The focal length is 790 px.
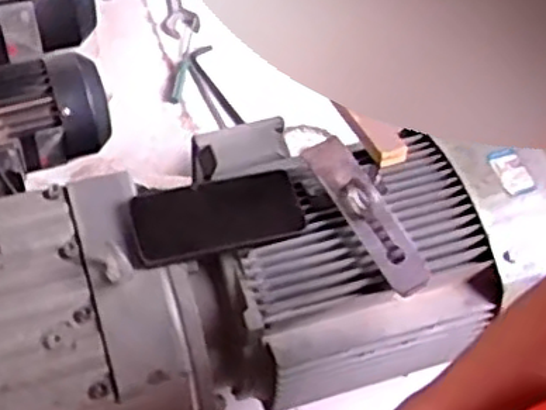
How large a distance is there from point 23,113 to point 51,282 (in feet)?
0.73

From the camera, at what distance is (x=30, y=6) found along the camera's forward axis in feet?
2.21

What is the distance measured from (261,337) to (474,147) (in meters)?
0.30

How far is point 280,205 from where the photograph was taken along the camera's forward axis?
0.77 meters

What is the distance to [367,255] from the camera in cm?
76.1

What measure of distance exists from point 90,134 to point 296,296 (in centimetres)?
30.0

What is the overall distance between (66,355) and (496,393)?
35.2 centimetres

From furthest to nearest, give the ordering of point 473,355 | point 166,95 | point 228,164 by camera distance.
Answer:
point 166,95 → point 228,164 → point 473,355

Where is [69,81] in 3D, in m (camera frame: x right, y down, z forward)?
(-0.223, -0.136, 0.859)

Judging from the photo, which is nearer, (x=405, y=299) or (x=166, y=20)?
(x=405, y=299)

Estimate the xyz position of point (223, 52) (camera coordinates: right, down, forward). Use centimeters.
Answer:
(-7.9, -23.9, 124.9)

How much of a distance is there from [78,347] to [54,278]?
0.230ft

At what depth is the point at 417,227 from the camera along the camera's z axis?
78.2cm

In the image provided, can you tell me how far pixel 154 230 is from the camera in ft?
2.43

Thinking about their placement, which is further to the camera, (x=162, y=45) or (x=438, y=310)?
(x=162, y=45)

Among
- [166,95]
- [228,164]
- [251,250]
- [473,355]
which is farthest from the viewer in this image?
[166,95]

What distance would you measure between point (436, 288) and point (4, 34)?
469 millimetres

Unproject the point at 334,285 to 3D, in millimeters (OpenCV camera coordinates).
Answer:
(58, 76, 757)

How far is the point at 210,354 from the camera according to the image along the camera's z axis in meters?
0.75

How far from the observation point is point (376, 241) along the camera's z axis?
0.76 m

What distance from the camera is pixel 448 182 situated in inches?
32.06

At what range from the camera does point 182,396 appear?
0.70 meters

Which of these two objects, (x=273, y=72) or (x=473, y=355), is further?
(x=273, y=72)
